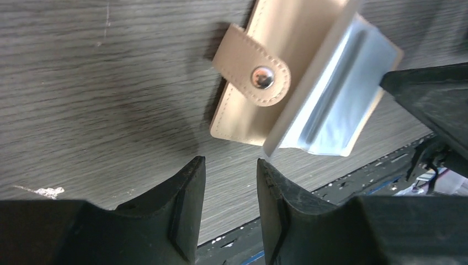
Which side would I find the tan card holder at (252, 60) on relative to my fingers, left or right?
right
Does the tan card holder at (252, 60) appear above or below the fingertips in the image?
above
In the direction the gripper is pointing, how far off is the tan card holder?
approximately 0.6 in
